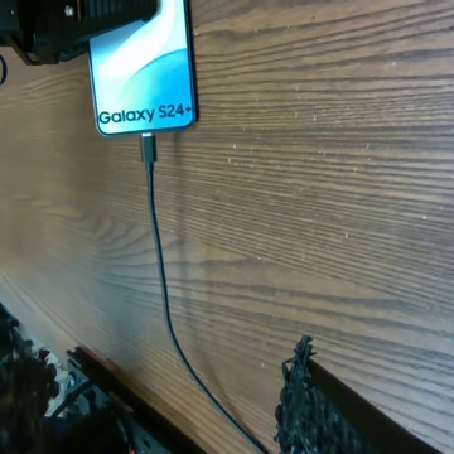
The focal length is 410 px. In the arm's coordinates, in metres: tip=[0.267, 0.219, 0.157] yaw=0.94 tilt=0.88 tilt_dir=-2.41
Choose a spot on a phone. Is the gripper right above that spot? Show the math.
Phone: pixel (140, 56)
Where the gripper would land: (433, 238)
Offset right in the image ~ -0.214 m
Offset up in the image ~ 0.101 m
Image right, in the arm's axes = (cos(yaw), sin(yaw)) = (cos(0.94), sin(0.94)) = (0.590, 0.808)
Image up, in the arm's axes = (-sin(yaw), cos(yaw)) = (-0.808, 0.590)
Move = offset right * image right + offset up * image up = -0.214 * (0.590, 0.808) + 0.101 * (-0.808, 0.590) = (-0.208, -0.113) m
Target = tip + move = (0.267, 0.219) + (-0.208, -0.113) = (0.059, 0.106) m
Length of the move = sqrt((-0.208)**2 + (-0.113)**2) = 0.237 m
Lined up (within 0.02 m)? 0.237 >= 0.02, so no
